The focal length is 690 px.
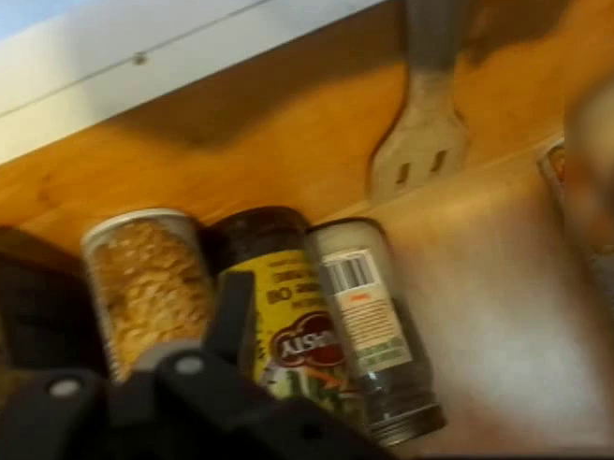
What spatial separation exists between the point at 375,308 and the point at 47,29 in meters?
0.24

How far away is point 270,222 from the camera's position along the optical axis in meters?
0.37

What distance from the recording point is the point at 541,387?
43.8 centimetres

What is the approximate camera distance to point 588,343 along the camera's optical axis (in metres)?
0.44

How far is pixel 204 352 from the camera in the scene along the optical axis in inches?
4.68

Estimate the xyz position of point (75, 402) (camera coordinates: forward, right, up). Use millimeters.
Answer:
(104, -35, -26)

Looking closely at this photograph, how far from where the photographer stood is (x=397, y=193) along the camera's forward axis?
0.40 meters

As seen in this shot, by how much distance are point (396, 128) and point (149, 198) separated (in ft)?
0.40

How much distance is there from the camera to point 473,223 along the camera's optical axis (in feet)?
1.54

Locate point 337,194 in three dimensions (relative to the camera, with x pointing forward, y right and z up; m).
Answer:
(0.395, 0.017, 0.021)

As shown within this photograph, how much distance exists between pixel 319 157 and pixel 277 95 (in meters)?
0.07

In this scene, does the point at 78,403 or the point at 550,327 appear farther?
the point at 550,327

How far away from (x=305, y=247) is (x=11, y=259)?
0.15 metres

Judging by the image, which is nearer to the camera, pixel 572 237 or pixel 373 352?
pixel 373 352

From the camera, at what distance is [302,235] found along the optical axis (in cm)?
38.5

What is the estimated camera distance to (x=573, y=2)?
0.28 m

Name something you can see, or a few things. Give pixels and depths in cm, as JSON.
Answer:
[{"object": "wooden spoon", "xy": [427, 125], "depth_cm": 32.7}, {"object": "top cupboard", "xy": [80, 167], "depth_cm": 27.2}]

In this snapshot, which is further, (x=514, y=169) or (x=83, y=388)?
(x=514, y=169)
